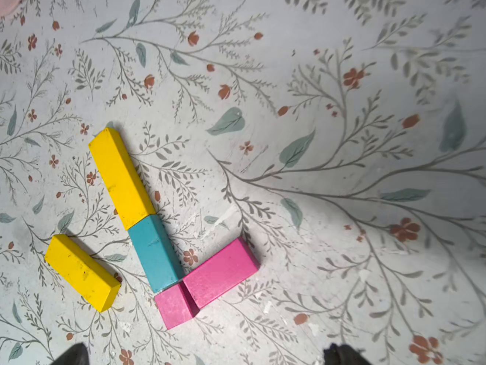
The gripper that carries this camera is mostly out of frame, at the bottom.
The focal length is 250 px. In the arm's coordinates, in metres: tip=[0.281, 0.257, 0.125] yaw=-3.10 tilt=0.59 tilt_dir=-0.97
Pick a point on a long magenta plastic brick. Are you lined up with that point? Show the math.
Long magenta plastic brick: at (225, 270)
Spot straight below the gripper: (264, 287)
Offset right in the image ≈ -0.028 m
Offset up in the image ≈ 0.013 m
Image right, in the arm's axes = (cos(yaw), sin(yaw)) = (cos(-3.10), sin(-3.10)) = (-0.999, -0.042)
Image up, in the arm's axes = (-sin(yaw), cos(yaw)) = (0.042, -0.999)
Move = offset right × image right + offset up × image up = -0.028 × (-0.999, -0.042) + 0.013 × (0.042, -0.999) = (0.029, -0.012) m
New position = tip + move = (0.281, 0.257) + (0.029, -0.012) = (0.310, 0.245) m
Distance to move = √(0.029² + (-0.012)²) = 0.031 m
Lined up (within 0.02 m)? 0.031 ≥ 0.02, so no
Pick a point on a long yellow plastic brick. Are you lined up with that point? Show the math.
Long yellow plastic brick: at (96, 286)
Spot straight below the gripper: (264, 287)
Offset right in the image ≈ -0.162 m
Offset up in the image ≈ -0.010 m
Image right, in the arm's axes = (cos(yaw), sin(yaw)) = (cos(-3.10), sin(-3.10)) = (-0.999, -0.042)
Image up, in the arm's axes = (-sin(yaw), cos(yaw)) = (0.042, -0.999)
Move = offset right × image right + offset up × image up = -0.162 × (-0.999, -0.042) + (-0.010) × (0.042, -0.999) = (0.161, 0.017) m
New position = tip + move = (0.281, 0.257) + (0.161, 0.017) = (0.442, 0.274) m
Distance to move = √(0.161² + 0.017²) = 0.162 m
Lined up (within 0.02 m)? 0.162 ≥ 0.02, so no
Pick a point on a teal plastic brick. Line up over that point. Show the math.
Teal plastic brick: at (158, 260)
Spot straight below the gripper: (264, 287)
Offset right in the image ≈ -0.091 m
Offset up in the image ≈ 0.018 m
Image right, in the arm's axes = (cos(yaw), sin(yaw)) = (cos(-3.10), sin(-3.10)) = (-0.999, -0.042)
Image up, in the arm's axes = (-sin(yaw), cos(yaw)) = (0.042, -0.999)
Move = offset right × image right + offset up × image up = -0.091 × (-0.999, -0.042) + 0.018 × (0.042, -0.999) = (0.092, -0.014) m
New position = tip + move = (0.281, 0.257) + (0.092, -0.014) = (0.373, 0.243) m
Distance to move = √(0.092² + (-0.014)²) = 0.093 m
Lined up to begin with (within 0.02 m)? 0.093 ≥ 0.02, so no
